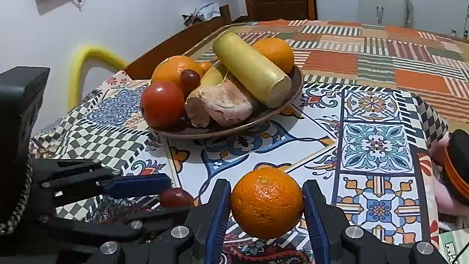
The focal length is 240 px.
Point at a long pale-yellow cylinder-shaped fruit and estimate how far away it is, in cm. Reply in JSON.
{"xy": [259, 75], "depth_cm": 22.3}
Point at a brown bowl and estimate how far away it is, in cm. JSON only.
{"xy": [263, 114], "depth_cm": 23.3}
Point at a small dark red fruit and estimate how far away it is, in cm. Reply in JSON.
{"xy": [177, 196], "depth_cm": 16.7}
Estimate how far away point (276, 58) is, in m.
0.267
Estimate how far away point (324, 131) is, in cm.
23.0
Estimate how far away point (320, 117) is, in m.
0.248
